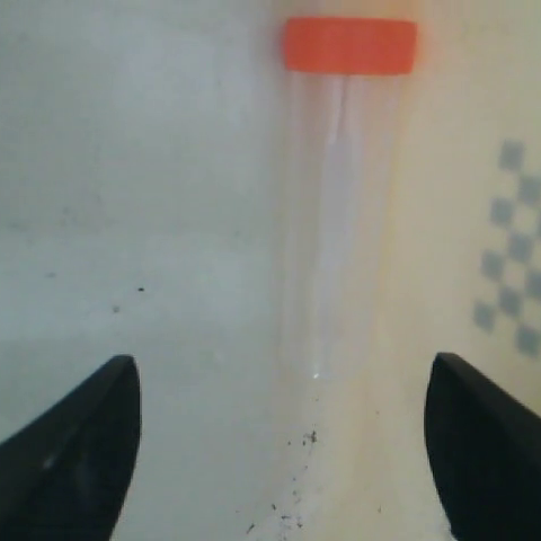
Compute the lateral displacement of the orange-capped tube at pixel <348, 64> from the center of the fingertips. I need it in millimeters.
It comes to 16 mm right.
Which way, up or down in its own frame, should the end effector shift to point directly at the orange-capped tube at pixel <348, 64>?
Move the gripper up.
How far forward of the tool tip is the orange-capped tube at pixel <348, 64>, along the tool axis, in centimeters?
4.6 cm or so.
